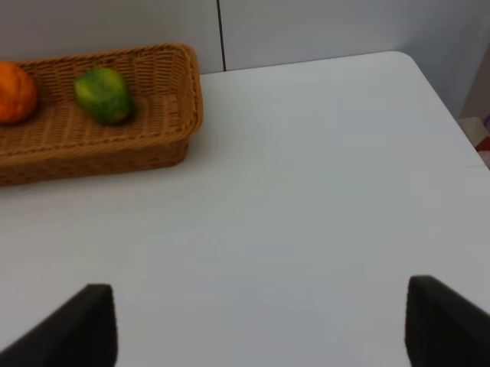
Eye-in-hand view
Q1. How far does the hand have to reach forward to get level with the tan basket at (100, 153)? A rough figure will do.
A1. around 36 cm

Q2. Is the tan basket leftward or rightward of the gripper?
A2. left

